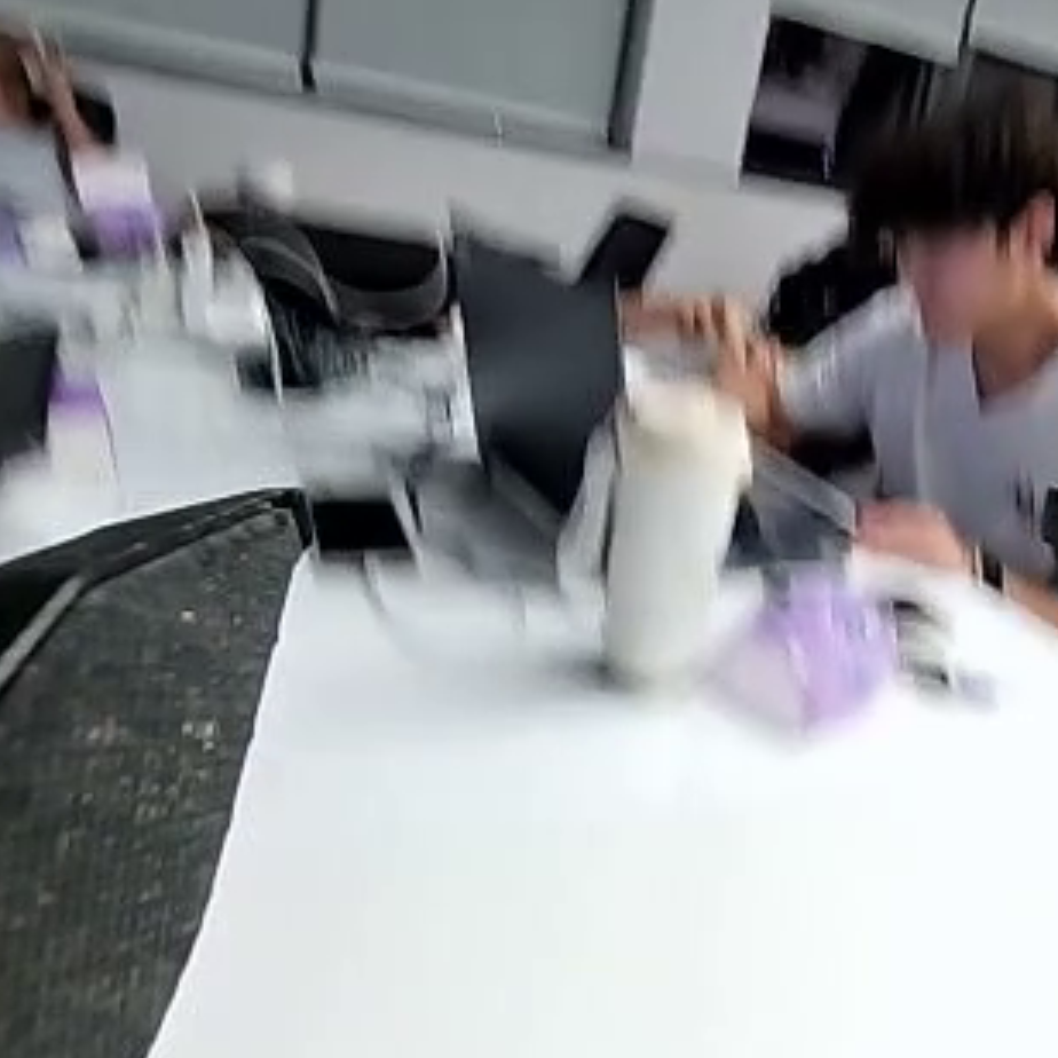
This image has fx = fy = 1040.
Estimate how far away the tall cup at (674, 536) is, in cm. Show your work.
Physical size ≈ 19.4 cm
Edges: (664, 685), (686, 384)
Apparent size = √((686 − 664)² + (685 − 384)²) = 302 px
Depth = focal length × physical size ÷ apparent size = 1040 × 19.4 ÷ 302 = 66.8 cm
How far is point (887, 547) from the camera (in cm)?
95.3
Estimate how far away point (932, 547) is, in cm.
95.4
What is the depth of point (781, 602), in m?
0.68
